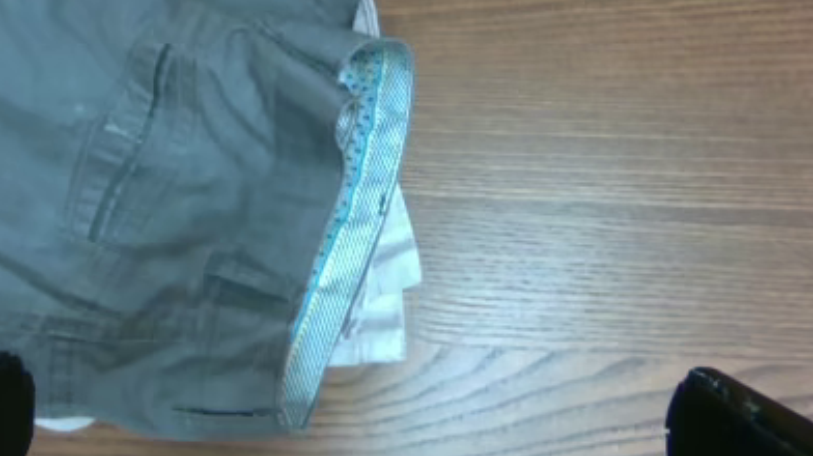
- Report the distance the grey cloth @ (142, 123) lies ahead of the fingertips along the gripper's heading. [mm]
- roughly 258 mm
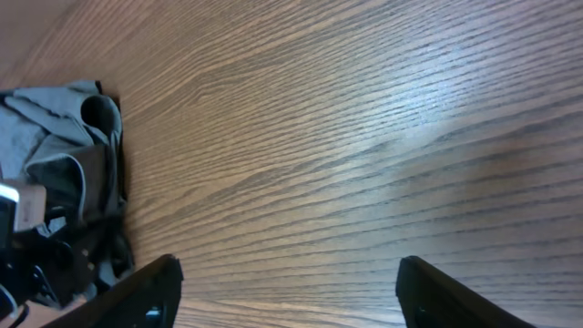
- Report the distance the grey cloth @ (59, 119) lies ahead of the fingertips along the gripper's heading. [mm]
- roughly 277 mm
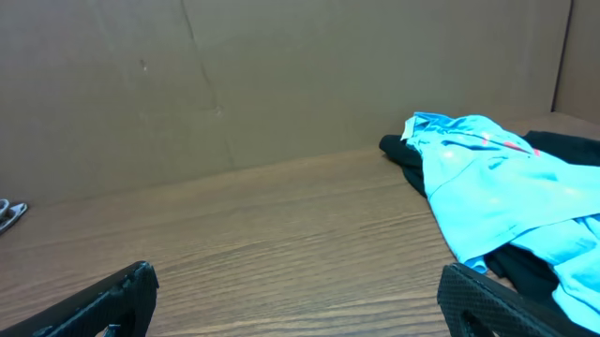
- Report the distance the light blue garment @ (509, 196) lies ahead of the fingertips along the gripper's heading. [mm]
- roughly 219 mm
